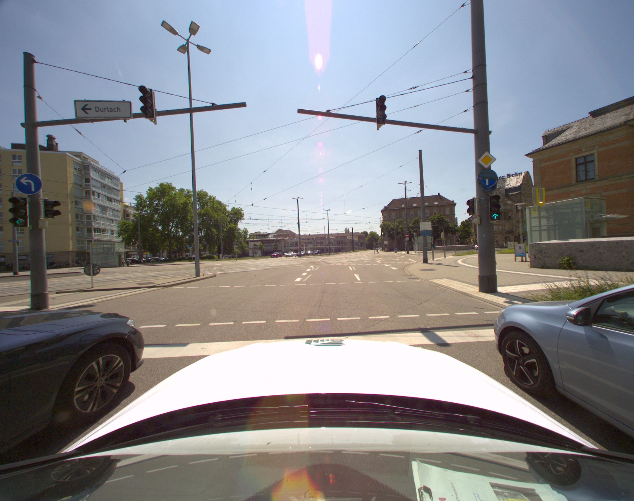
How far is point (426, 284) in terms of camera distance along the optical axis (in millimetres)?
10154

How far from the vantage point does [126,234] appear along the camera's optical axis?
52405mm

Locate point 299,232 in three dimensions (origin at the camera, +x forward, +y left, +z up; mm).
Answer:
(55613, 5281, 3842)

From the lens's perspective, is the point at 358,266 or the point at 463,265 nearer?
the point at 463,265

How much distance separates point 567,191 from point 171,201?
68728 millimetres

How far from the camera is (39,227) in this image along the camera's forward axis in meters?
46.1

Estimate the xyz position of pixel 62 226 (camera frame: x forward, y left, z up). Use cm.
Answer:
(4719, 5142, 441)

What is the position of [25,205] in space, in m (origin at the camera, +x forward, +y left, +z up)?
(45.62, 56.90, 8.19)

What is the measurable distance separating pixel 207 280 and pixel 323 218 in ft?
66.0

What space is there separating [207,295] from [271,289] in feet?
7.97

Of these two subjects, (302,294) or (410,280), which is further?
(410,280)

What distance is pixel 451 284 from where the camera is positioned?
975cm

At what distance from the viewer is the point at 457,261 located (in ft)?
69.1

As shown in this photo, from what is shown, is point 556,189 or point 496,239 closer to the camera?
point 556,189

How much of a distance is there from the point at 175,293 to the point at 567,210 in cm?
2529

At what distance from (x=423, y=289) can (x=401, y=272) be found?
640cm

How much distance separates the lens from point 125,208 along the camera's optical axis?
6847cm

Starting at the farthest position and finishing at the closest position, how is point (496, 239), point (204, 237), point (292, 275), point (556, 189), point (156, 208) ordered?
point (496, 239) → point (204, 237) → point (156, 208) → point (556, 189) → point (292, 275)

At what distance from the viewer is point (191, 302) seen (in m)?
7.31

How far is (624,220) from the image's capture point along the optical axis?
2067 centimetres

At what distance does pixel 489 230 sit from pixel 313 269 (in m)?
83.3

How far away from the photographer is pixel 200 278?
13683 mm

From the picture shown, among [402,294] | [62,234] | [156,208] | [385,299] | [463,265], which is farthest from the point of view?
[156,208]
